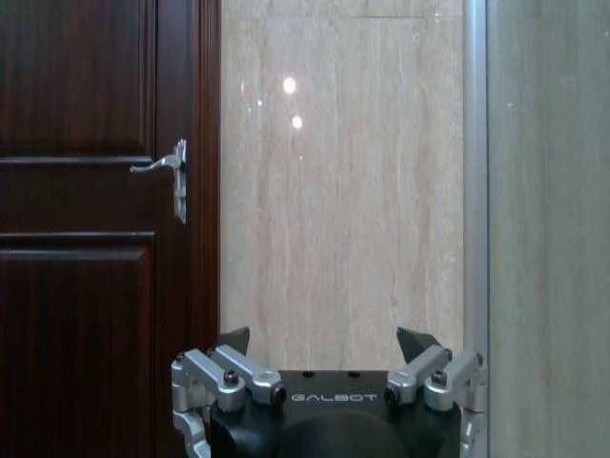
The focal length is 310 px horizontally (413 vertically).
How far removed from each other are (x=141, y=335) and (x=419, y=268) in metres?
0.656

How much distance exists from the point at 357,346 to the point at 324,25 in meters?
0.508

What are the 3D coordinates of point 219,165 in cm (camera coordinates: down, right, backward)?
(-10.2, -18.2, -63.0)

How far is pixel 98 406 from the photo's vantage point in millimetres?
741

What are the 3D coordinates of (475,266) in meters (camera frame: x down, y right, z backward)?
(0.052, 0.335, -0.624)

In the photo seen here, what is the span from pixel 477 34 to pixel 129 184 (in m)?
0.816

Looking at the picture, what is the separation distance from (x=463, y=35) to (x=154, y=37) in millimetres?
710

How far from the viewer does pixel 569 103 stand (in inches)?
24.90

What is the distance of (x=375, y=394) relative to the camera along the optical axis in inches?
5.17

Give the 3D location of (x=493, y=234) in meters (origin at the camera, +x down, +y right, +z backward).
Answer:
(0.003, 0.371, -0.623)

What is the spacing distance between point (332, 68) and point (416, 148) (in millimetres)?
216

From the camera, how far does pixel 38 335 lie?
741mm

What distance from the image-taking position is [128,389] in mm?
741

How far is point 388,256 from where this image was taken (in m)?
0.644

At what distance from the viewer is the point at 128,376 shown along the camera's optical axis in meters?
0.741

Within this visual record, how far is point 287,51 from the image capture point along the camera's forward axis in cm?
65.0

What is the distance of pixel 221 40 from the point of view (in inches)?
25.57

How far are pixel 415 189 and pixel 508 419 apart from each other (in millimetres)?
406
